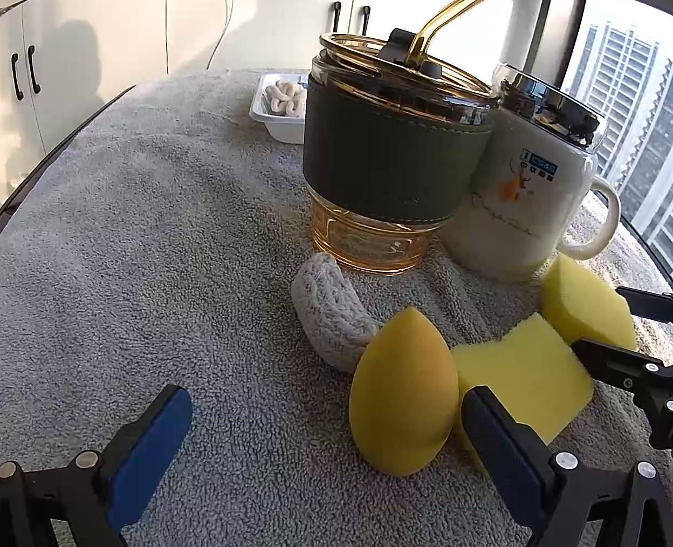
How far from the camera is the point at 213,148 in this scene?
0.847 ft

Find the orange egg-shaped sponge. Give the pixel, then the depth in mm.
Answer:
(402, 395), 96 mm

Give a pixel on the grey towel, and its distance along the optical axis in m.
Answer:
(156, 252), 0.168 m

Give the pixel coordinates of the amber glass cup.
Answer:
(383, 166)

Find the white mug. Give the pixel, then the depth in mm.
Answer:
(523,193), 149 mm

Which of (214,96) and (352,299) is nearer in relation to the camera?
(352,299)

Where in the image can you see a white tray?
(275,112)

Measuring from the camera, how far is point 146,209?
194 millimetres

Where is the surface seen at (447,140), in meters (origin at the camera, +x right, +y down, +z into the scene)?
(0.043, -0.052, 0.118)

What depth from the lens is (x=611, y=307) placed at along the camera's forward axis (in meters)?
0.148

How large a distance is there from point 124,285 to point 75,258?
0.167 ft

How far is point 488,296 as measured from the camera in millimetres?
180

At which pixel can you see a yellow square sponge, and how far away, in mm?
(526,374), 116 mm

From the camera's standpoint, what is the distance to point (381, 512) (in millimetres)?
95

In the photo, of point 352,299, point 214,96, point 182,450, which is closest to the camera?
point 182,450

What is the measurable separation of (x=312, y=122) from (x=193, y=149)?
0.165 m

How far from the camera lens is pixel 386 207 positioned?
13.9 centimetres

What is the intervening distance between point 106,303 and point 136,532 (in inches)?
4.35

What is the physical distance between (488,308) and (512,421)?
0.104 meters

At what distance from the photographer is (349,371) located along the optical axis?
0.128 m

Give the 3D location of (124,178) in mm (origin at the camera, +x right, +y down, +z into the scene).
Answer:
(-167, -78, 218)

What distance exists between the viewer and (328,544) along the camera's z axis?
85 mm

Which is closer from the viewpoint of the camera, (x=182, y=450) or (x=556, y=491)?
(x=556, y=491)
